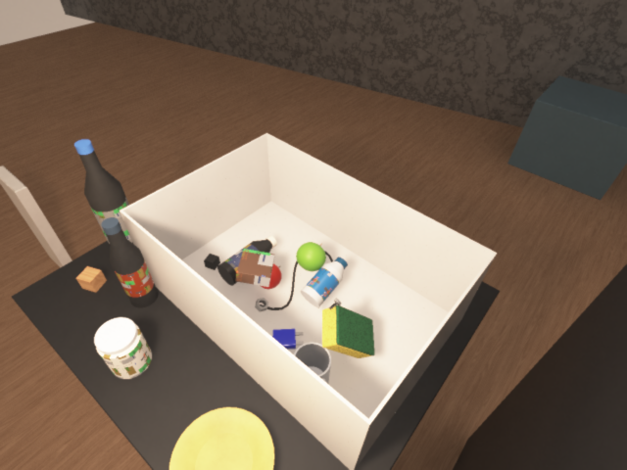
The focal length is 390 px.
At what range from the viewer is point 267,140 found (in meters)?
0.99

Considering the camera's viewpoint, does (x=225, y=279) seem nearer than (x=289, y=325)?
No

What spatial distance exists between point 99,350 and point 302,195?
0.57 m

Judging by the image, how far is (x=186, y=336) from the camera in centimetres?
82.6

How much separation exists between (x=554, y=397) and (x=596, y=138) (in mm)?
2113

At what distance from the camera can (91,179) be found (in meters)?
0.83

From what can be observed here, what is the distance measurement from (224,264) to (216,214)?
15.8 centimetres

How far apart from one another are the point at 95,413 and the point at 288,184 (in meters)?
1.14

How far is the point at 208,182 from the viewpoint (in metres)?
0.91

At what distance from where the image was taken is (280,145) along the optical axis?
96.9cm

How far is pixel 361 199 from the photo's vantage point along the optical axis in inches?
34.48

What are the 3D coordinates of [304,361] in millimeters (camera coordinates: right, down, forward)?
(-18, 244, 758)

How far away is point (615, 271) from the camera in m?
1.98

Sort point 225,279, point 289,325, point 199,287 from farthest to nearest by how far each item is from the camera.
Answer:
point 225,279, point 289,325, point 199,287

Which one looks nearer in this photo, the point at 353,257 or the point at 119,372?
the point at 119,372

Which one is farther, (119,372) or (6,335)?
(6,335)

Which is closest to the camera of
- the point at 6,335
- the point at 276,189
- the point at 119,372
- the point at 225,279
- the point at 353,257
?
the point at 119,372

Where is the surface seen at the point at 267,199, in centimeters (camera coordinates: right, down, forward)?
(-13.0, -10.2, 112.0)

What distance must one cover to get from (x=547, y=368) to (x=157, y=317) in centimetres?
85.1

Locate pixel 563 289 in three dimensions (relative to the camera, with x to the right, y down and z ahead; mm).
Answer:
(1203, 261, 1890)

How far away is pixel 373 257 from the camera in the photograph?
0.96 m

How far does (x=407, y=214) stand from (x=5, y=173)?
1.61 meters

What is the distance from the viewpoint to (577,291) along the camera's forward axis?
1.88 m
